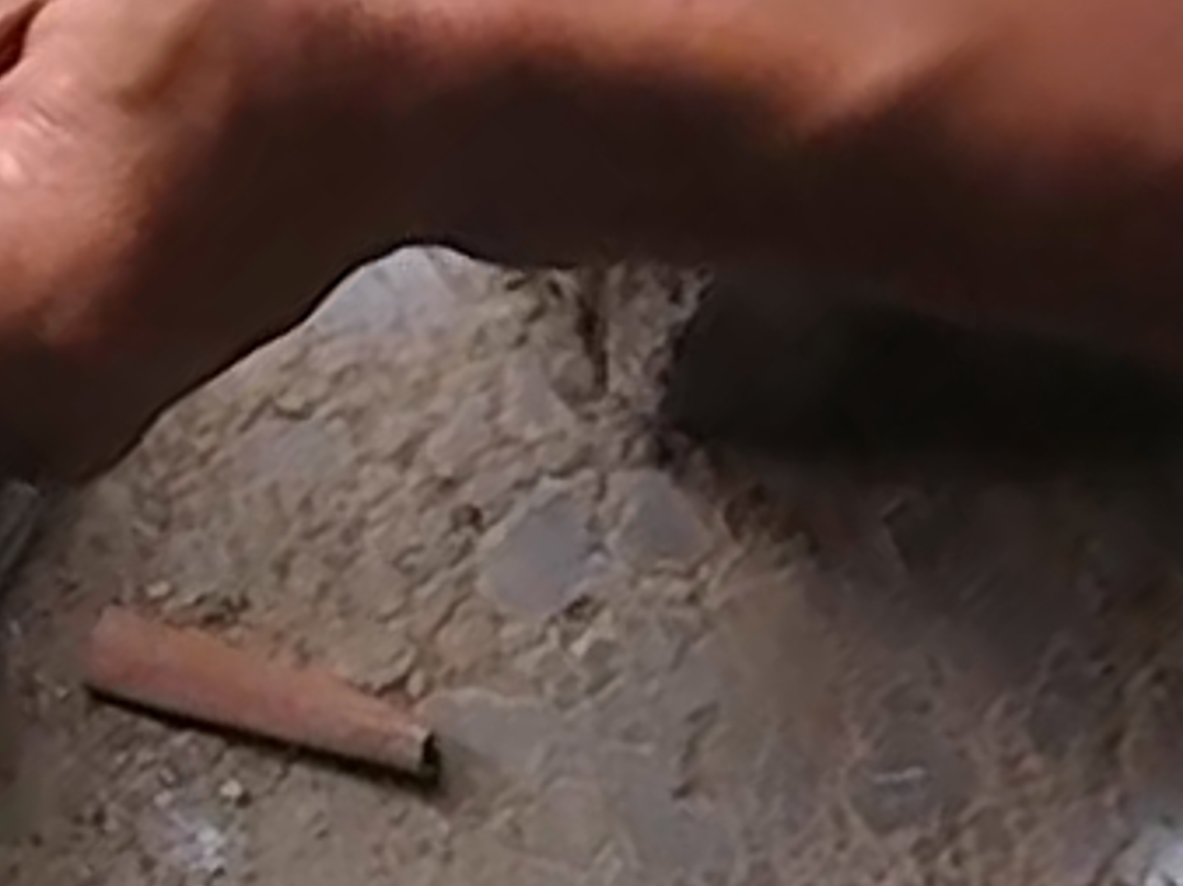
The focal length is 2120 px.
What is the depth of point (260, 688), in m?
0.598
